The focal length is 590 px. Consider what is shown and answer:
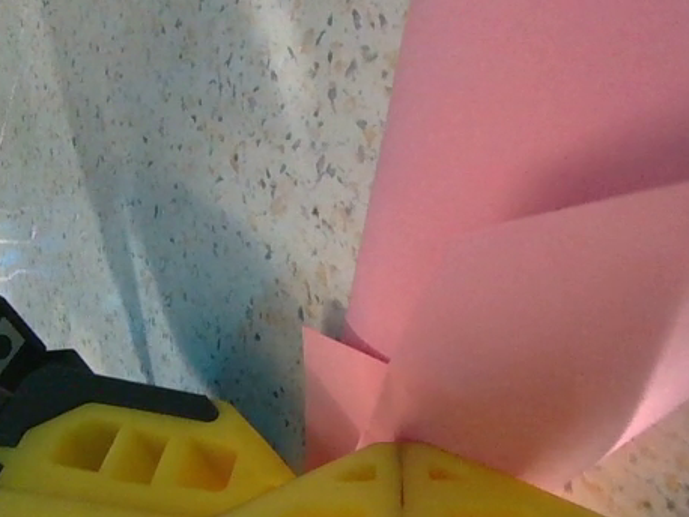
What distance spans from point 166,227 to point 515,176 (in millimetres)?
122

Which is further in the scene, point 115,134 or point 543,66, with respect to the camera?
point 115,134

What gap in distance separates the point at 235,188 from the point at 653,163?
102mm

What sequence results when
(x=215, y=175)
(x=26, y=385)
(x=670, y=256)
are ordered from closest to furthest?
1. (x=670, y=256)
2. (x=26, y=385)
3. (x=215, y=175)

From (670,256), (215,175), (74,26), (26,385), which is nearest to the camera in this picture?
(670,256)

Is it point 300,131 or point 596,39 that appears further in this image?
point 300,131

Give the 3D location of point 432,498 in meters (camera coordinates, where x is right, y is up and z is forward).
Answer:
(0.011, -0.030, 0.072)

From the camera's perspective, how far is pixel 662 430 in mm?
73

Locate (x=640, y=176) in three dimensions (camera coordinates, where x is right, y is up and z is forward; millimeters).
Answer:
(36, 10, 69)

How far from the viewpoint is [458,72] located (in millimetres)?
89

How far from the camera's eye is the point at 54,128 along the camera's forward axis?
0.806ft

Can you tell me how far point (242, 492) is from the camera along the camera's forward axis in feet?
0.36

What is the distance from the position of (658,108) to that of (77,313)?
23.1 cm

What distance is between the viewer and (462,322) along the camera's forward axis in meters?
0.08

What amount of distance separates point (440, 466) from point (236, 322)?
8.2cm

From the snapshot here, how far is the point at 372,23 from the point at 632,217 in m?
0.06

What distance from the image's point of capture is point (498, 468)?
0.08 m

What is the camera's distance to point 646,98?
67mm

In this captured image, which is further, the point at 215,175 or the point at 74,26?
the point at 74,26

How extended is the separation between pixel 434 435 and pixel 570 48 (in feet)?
0.19

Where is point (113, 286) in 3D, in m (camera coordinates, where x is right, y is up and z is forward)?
(-0.080, -0.010, 0.212)

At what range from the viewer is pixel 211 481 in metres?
0.12

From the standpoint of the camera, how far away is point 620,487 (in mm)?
78
